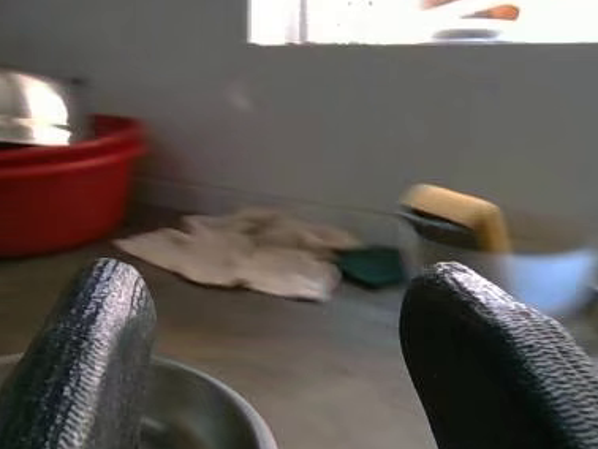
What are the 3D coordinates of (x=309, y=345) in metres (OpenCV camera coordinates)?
(0.007, 0.080, 0.428)

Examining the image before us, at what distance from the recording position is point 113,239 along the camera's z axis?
651 mm

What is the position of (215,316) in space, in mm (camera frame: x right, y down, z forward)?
(-62, 68, 469)

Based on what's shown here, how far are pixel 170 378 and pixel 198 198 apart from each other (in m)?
0.47

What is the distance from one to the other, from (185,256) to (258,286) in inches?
3.86

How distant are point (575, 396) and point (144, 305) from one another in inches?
2.23

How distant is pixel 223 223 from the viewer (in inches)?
26.58

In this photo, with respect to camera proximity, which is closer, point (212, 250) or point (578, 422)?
point (578, 422)

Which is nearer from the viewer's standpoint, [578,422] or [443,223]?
[578,422]

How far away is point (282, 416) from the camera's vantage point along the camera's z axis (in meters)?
0.34

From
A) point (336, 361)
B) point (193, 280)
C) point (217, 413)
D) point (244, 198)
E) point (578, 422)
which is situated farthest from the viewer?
point (244, 198)

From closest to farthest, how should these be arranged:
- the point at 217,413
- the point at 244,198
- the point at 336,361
the point at 217,413
the point at 336,361
the point at 244,198

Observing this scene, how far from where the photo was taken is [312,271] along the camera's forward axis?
55.2 cm

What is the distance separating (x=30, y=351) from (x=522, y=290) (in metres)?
0.42

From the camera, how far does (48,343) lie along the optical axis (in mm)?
70

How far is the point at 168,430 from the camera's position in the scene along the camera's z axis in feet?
0.96

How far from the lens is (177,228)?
69.5 cm

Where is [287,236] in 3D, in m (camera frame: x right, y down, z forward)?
(-0.012, 0.011, 0.632)

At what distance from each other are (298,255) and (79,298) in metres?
0.51

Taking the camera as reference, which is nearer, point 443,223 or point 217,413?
point 217,413

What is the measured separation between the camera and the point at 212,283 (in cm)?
52.7

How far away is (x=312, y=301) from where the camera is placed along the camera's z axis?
50.3 centimetres
